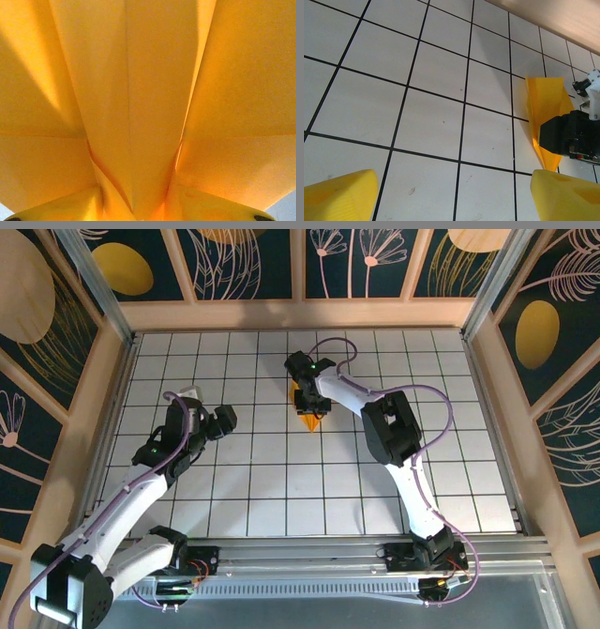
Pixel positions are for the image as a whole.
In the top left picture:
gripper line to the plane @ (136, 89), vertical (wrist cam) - Up by 0.052 m.
